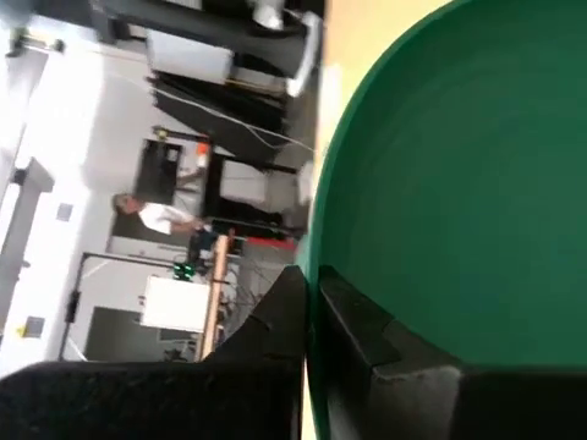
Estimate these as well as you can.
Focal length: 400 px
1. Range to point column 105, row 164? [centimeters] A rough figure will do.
~368 centimeters.
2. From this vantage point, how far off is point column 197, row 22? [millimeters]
~1797 millimeters.
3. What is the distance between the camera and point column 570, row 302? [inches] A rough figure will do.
~6 inches.
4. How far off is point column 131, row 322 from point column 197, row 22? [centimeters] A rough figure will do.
~262 centimeters.
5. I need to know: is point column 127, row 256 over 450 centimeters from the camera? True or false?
False.
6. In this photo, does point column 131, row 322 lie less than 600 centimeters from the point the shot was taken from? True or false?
True.
